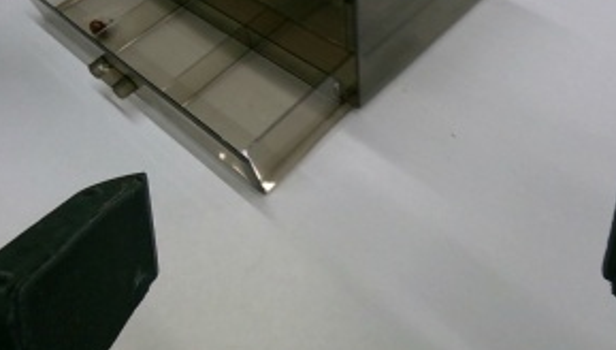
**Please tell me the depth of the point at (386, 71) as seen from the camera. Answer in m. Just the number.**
0.244

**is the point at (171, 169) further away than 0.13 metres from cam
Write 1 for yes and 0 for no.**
1

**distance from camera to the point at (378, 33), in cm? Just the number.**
21.4

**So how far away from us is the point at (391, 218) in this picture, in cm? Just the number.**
21.0

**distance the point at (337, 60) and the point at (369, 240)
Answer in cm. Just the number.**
8.9

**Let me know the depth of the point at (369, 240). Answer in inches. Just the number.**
8.1

